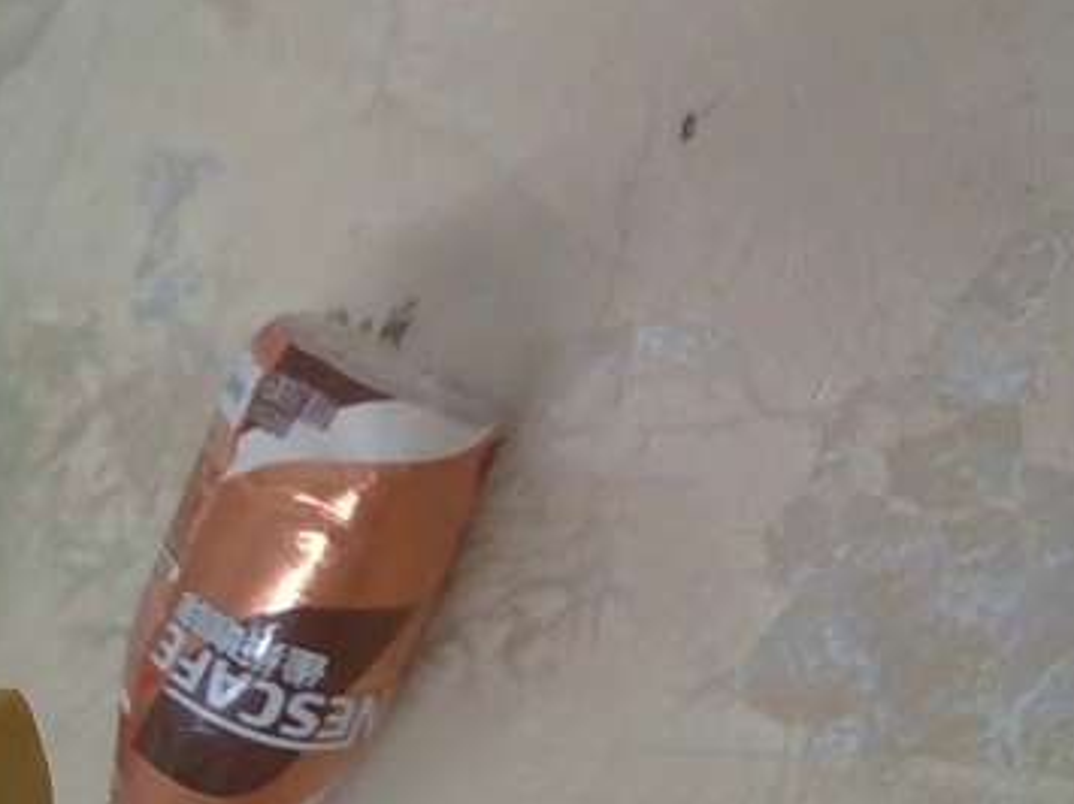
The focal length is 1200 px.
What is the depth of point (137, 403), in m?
0.337
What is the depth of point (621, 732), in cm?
25.4
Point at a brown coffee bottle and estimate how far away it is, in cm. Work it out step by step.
Position in the image: (291, 630)
Endpoints: (128, 661), (358, 754)
Apparent size = √((358 - 128)² + (754 - 661)²) = 248 px
Physical size ≈ 5.1 cm
Distance = focal length × physical size / apparent size = 1200 × 5.1 / 248 = 24.7 cm
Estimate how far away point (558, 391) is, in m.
0.285
